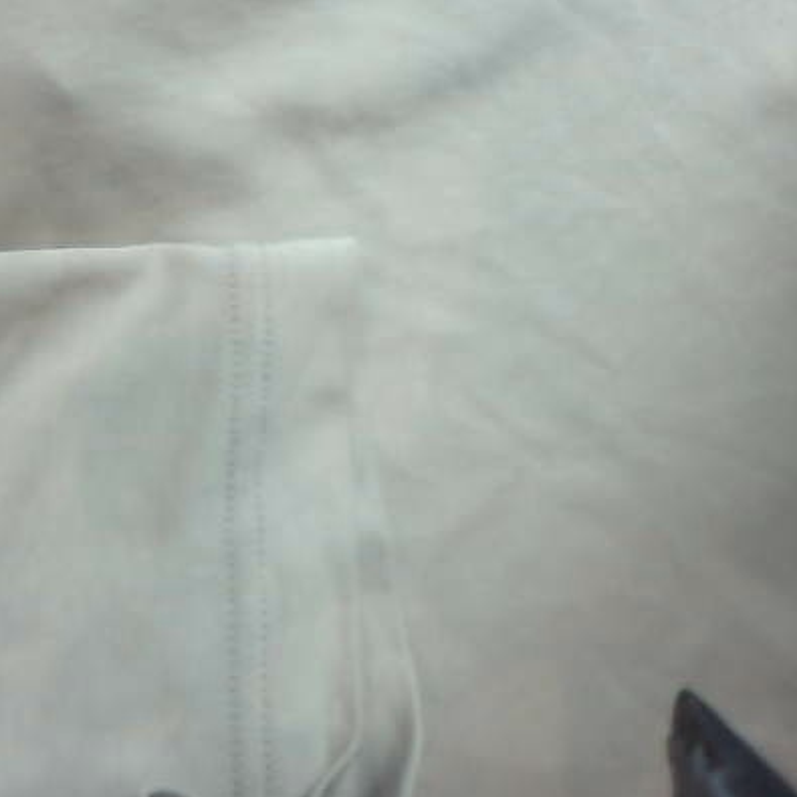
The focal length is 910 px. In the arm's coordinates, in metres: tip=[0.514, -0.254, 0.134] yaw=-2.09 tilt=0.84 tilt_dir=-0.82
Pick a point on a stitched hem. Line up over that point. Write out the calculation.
Stitched hem: at (251, 535)
Spot straight below the gripper: (203, 678)
Offset right in the image ≈ 0.007 m
Offset up in the image ≈ 0.026 m
Image right, in the arm's axes = (cos(yaw), sin(yaw)) = (cos(-2.09), sin(-2.09)) = (-0.496, -0.868)
Image up, in the arm's axes = (-sin(yaw), cos(yaw)) = (0.868, -0.496)
Move = offset right × image right + offset up × image up = 0.007 × (-0.496, -0.868) + 0.026 × (0.868, -0.496) = (0.019, -0.019) m
New position = tip + move = (0.514, -0.254) + (0.019, -0.019) = (0.533, -0.273) m
Length of the move = √(0.019² + (-0.019)²) = 0.027 m
Lined up to begin with (within 0.02 m)? 0.027 ≥ 0.02, so no
